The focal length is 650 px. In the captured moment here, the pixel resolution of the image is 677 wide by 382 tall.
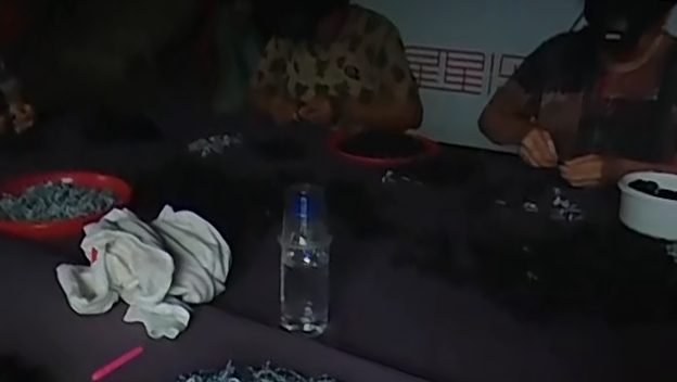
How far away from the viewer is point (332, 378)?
680 millimetres

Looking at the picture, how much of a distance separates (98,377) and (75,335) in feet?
0.28

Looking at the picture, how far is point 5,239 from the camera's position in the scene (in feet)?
3.17

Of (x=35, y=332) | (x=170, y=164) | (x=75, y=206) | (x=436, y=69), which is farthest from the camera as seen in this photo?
(x=436, y=69)

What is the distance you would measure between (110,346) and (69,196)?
1.786ft

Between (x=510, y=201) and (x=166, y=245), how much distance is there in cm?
70.7

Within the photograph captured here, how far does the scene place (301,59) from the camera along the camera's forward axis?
1906mm

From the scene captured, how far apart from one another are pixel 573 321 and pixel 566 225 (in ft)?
1.06

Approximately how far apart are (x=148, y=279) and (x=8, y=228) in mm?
398

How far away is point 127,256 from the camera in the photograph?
0.81 m

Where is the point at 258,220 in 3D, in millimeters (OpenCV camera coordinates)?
(-146, 55, 1182)

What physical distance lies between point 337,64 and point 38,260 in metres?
1.14

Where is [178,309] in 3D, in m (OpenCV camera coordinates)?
(-0.191, 0.142, 0.770)

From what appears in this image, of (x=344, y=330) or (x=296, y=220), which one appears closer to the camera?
(x=296, y=220)

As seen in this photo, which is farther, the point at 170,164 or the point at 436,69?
the point at 436,69

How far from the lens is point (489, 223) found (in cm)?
115.1

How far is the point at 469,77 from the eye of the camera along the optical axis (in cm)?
267.6

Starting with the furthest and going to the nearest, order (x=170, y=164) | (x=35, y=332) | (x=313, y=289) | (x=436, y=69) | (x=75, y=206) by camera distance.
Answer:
(x=436, y=69) → (x=170, y=164) → (x=75, y=206) → (x=313, y=289) → (x=35, y=332)

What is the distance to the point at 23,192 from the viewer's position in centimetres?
118.4

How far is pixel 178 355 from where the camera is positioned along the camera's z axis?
0.72 m

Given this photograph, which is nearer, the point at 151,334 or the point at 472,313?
the point at 151,334

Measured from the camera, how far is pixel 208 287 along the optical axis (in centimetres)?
83.0

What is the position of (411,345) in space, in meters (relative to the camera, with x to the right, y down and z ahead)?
(0.099, 0.209, 0.874)
